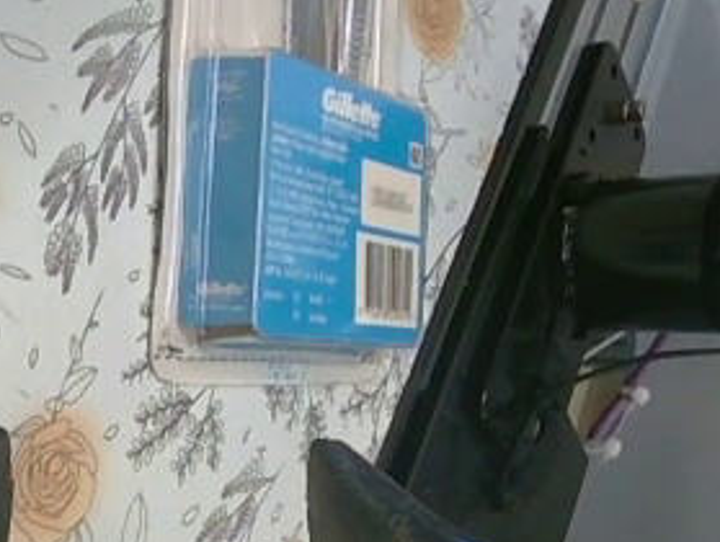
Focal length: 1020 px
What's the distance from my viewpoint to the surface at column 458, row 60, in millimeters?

About 376 millimeters.

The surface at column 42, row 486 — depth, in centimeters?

Somewhere near 21.1 centimeters.

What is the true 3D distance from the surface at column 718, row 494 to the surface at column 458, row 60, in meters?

They're about 0.403 meters apart.

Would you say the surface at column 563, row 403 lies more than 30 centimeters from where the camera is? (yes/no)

yes

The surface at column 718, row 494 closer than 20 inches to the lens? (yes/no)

no

